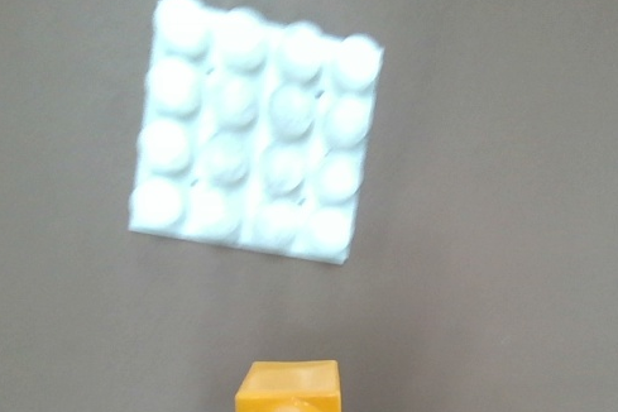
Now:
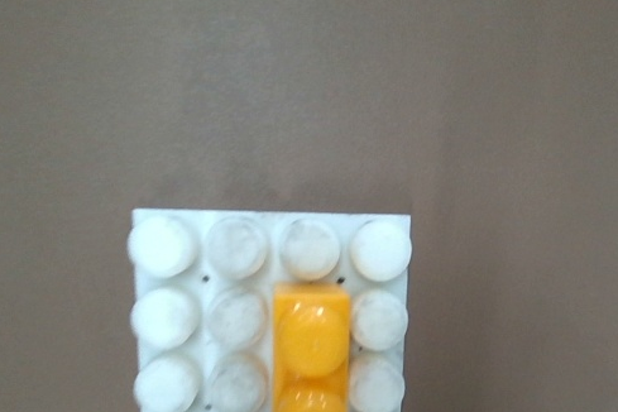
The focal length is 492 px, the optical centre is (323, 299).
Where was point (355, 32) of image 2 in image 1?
out of view
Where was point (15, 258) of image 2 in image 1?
[47, 24]
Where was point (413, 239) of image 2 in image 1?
[382, 76]
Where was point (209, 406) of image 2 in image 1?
[196, 177]
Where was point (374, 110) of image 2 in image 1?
out of view
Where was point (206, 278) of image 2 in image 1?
[211, 68]
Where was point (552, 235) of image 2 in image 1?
[490, 96]
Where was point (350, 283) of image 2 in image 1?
[327, 97]
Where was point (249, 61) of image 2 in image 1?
out of view
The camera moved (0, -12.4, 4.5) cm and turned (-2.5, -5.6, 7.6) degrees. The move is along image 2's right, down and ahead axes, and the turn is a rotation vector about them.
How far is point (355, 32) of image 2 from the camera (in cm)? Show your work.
Match in image 1: out of view, so can't triangulate
Depth: about 22.3 cm
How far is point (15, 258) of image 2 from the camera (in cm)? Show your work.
Match in image 1: (47, 24)
Lens distortion: small
Corrected for the turn = (47, 24) rotated by (2.5, 5.6, -7.6) degrees = (68, 46)
Shift in y = 46 - 258 = -212 px
Pixels from centre = 46 - 299 = -253 px
Depth = (focal length * move down - pixels from centre * move ahead) / shift = (492 * (-12.4) - (-253) * 4.5) / (-212) = (-6100.8 - (-1138.5)) / (-212) = -4962.3 / (-212) = 23.4 cm
